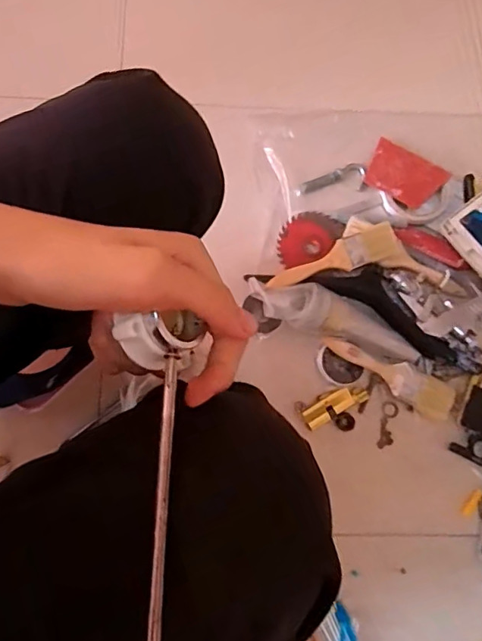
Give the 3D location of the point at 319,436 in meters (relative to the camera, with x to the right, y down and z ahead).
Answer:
(0.099, 0.144, 0.712)

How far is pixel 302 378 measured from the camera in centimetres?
71.0

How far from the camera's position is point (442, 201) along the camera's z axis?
77.0 centimetres

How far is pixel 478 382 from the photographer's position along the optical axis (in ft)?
2.410

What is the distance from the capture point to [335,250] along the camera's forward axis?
708 mm

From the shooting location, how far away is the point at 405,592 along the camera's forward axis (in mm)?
705

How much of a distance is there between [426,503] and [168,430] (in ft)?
1.994

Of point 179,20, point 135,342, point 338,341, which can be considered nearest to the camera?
point 135,342

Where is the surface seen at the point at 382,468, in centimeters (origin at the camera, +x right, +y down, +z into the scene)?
(17.8, 18.3, 71.6)

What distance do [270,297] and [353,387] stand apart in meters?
0.161

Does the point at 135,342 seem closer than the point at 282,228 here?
Yes

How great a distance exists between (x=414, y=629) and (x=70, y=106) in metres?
0.723

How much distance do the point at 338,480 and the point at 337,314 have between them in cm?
21.3

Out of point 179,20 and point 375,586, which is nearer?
point 375,586

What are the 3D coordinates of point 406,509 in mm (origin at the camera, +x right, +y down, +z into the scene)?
(205, 230, 712)

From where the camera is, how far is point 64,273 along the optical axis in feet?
0.611

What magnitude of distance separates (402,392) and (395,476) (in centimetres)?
10.8

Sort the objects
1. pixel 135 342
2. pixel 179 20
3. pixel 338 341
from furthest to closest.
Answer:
pixel 179 20 → pixel 338 341 → pixel 135 342

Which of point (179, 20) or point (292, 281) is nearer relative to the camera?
point (292, 281)

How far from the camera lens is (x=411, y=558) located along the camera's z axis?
71.0 cm

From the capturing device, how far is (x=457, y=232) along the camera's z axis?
2.317ft

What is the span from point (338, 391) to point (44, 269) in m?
0.568

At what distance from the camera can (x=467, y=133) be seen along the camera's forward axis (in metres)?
0.818
